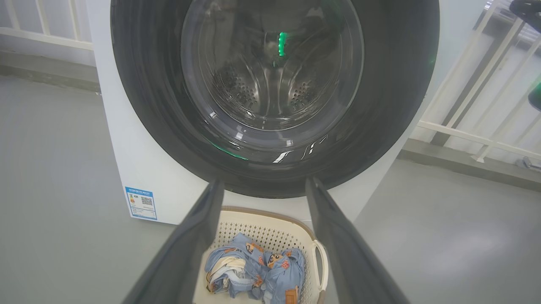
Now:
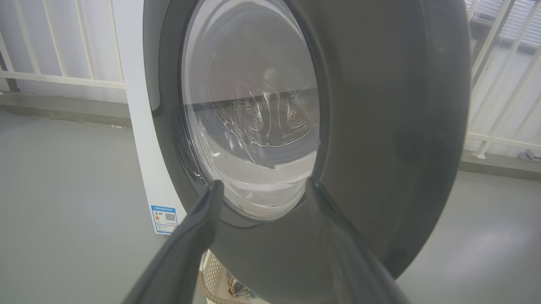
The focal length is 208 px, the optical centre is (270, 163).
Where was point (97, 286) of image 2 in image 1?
[61, 272]
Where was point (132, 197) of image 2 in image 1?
[110, 174]
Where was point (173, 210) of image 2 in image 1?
[150, 194]
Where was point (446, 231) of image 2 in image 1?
[440, 235]
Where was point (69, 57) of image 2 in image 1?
[52, 12]
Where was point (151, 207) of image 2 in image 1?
[125, 188]
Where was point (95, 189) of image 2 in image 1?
[69, 162]
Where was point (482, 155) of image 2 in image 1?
[481, 159]
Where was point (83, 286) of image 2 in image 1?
[45, 270]
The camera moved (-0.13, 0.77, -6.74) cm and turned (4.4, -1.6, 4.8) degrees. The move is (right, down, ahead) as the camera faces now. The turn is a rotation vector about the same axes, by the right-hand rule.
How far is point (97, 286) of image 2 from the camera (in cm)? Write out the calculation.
In image 1: (61, 272)
Lens distortion: too large to triangulate
Depth ≈ 49.2 cm
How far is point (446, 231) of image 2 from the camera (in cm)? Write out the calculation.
In image 1: (440, 235)
Lens distortion: small
Without the rotation = (440, 235) rotated by (-4.4, 1.6, -4.8) degrees = (461, 240)
Parallax in x = 461 - 446 = 15 px
Pixels from centre = 461 - 270 = 191 px
Depth = (focal length · move right - pixels from centre · move ahead) / parallax = (208 · (-0.13) - 191 · (-6.74)) / 15 = (-27.04 - (-1287.34)) / 15 = 1260.3 / 15 = 84.0 cm
